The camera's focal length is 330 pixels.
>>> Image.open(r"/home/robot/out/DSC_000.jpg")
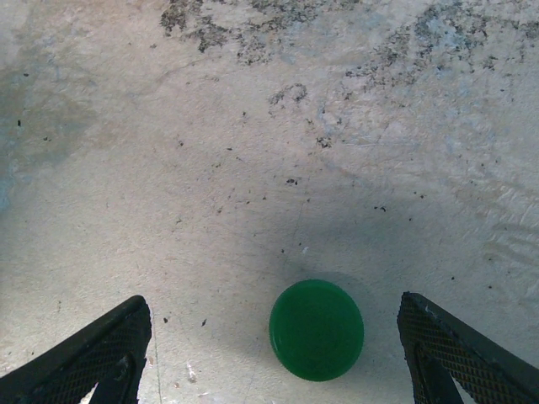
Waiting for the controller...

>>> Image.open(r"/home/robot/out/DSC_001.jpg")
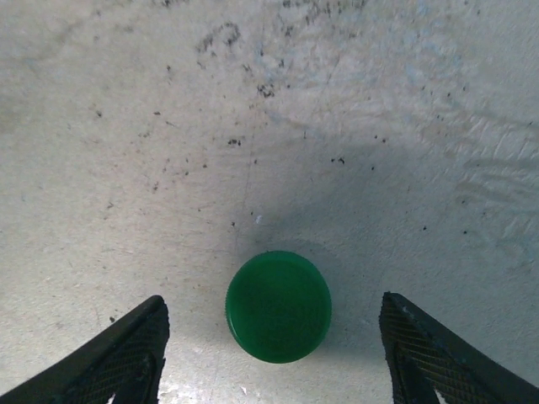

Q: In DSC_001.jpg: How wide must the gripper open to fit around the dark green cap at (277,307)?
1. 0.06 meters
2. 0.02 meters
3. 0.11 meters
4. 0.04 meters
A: 4.
